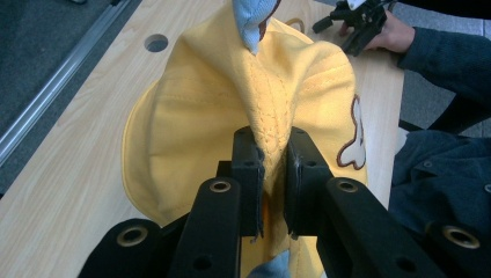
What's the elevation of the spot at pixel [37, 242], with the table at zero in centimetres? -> 0.0
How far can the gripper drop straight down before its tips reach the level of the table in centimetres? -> 31.8
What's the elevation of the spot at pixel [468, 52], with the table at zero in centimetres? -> 7.1
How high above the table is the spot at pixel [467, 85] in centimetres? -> 3.0
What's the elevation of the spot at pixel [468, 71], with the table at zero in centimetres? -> 5.2
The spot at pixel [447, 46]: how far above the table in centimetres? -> 6.9
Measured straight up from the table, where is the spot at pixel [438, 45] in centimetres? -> 6.7
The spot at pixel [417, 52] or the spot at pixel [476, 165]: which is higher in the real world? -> spot at pixel [417, 52]
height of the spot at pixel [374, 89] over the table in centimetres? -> 0.0
